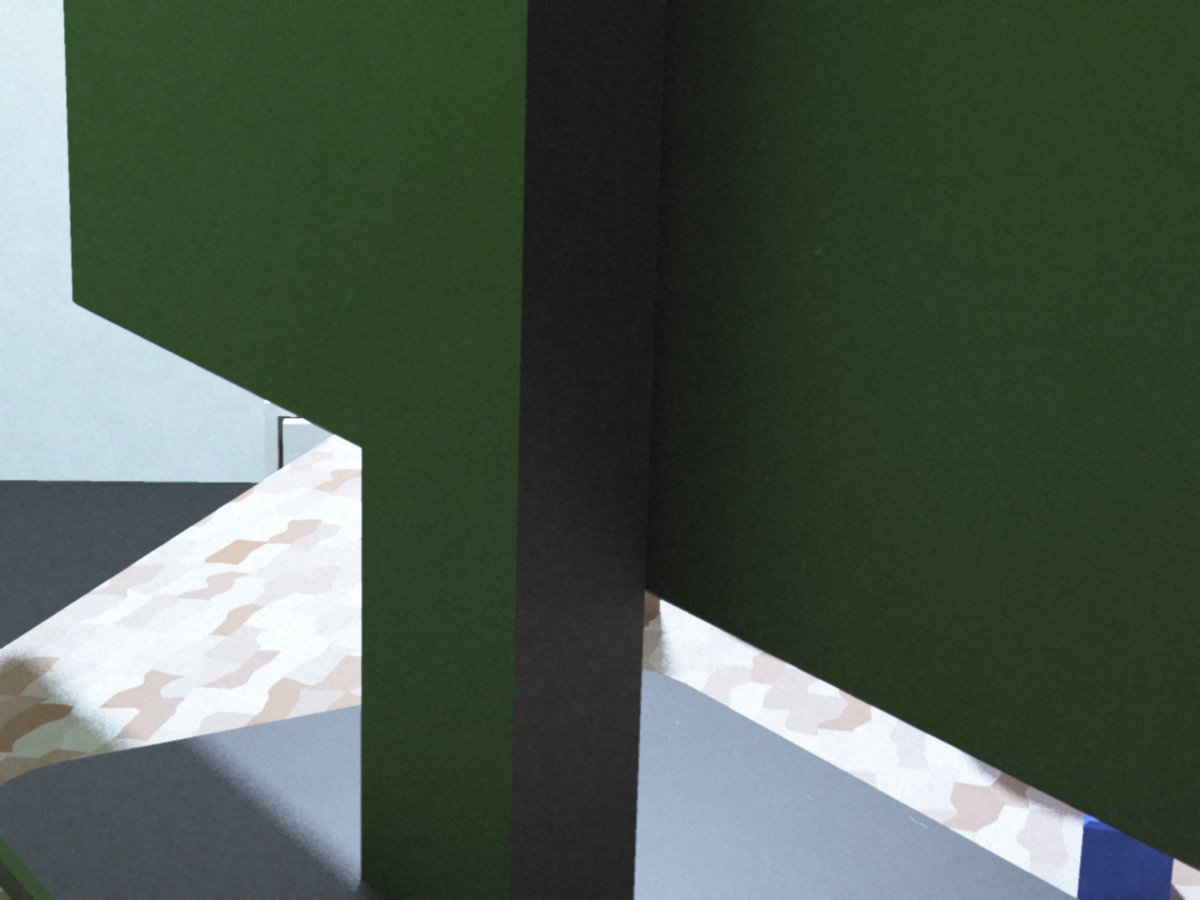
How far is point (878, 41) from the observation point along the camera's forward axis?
1.014 ft

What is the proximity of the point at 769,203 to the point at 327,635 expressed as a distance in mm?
280

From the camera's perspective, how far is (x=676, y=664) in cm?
56.9

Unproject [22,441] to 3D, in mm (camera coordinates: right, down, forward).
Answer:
(-934, -14, 3630)

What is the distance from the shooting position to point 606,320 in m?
0.356

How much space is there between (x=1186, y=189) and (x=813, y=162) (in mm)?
72

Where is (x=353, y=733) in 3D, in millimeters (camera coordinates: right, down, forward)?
(-54, 62, 491)

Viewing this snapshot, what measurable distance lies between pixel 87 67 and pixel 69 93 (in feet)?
0.053

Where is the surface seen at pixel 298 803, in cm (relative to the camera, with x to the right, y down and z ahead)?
(-6.1, 7.2, 45.4)

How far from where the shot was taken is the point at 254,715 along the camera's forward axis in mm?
527

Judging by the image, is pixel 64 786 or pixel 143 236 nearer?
pixel 64 786

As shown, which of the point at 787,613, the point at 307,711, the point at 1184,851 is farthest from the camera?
the point at 307,711

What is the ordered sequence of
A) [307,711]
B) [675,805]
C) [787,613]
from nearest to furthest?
1. [787,613]
2. [675,805]
3. [307,711]

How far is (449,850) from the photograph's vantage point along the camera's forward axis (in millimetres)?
389

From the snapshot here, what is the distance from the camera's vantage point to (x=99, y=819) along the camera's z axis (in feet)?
1.457

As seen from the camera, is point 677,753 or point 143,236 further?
point 143,236

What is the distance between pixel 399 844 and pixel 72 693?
160mm

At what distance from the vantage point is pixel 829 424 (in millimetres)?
328

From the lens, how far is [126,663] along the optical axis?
55.8cm

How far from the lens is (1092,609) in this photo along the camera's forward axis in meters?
0.286

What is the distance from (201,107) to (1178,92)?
297 mm

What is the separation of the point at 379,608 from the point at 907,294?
0.133 metres
